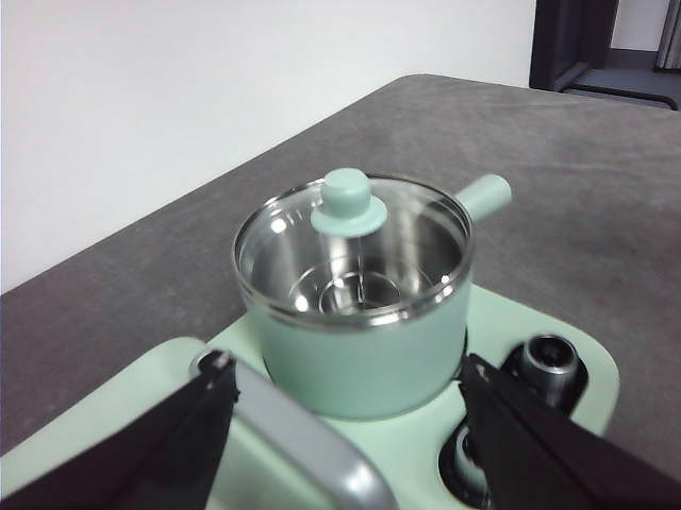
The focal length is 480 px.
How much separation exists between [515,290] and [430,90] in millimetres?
555

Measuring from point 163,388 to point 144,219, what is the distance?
0.39 metres

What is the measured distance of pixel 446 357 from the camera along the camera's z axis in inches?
12.17

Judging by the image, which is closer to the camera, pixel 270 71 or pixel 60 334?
pixel 60 334

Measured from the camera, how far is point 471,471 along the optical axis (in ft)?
0.86

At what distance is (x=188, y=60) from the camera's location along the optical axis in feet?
2.07

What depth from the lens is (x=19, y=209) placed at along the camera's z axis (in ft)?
1.78

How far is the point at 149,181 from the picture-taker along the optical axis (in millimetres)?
648

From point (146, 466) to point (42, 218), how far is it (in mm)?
587

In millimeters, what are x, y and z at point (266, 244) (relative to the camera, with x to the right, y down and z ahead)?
(-58, -8, 343)

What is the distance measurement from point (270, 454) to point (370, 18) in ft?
2.63

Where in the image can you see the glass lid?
(351, 207)

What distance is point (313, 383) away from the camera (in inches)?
11.83

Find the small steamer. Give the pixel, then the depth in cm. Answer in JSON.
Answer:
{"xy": [356, 352], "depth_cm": 27.2}

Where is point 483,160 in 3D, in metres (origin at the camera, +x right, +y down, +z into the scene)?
(0.189, -0.133, 0.679)

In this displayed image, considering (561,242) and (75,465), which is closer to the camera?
(75,465)

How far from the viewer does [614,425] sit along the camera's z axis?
35.3cm

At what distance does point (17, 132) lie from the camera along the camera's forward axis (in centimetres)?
51.6
